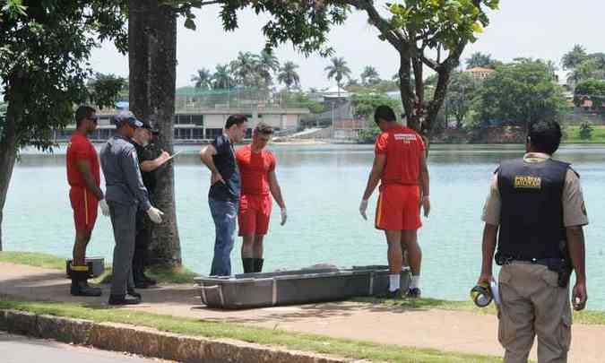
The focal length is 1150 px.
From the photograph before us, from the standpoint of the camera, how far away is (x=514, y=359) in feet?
22.2

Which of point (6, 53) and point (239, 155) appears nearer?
point (239, 155)

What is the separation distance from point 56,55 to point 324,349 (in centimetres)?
1026

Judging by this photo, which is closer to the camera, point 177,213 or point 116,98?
point 116,98

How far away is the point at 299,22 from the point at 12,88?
5.03 metres

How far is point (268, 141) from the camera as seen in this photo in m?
13.1

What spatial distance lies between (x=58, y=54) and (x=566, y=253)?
12009mm

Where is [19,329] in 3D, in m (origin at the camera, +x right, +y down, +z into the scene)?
(-2.66, 1.39, 10.84)

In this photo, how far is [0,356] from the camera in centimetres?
942

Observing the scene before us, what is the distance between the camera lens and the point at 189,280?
13727 mm

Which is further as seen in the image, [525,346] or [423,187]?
[423,187]

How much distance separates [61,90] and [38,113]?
2.32 feet

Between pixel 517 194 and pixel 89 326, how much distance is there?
15.5ft

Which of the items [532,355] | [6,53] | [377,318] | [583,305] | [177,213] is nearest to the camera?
[583,305]

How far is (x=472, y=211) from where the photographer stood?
3662cm

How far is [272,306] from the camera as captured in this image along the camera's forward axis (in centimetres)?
1107

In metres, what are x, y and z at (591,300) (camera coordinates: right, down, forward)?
(4.67, 1.93, 18.67)

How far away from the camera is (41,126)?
1883cm

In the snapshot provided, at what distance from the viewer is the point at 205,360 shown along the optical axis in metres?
8.98

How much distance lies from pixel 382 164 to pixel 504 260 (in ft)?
15.8

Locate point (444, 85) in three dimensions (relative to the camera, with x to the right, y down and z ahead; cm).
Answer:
(166, -113, 1355)

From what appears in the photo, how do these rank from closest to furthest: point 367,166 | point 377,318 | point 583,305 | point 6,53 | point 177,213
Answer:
point 583,305, point 377,318, point 6,53, point 177,213, point 367,166

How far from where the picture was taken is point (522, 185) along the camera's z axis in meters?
6.72
